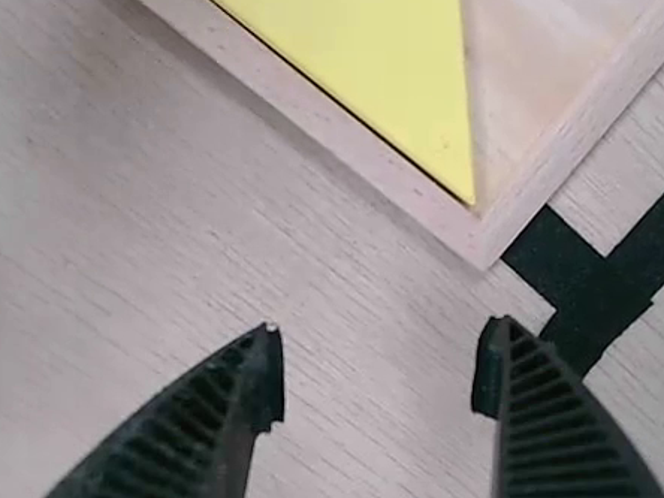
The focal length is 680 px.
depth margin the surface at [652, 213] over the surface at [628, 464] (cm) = 9.1
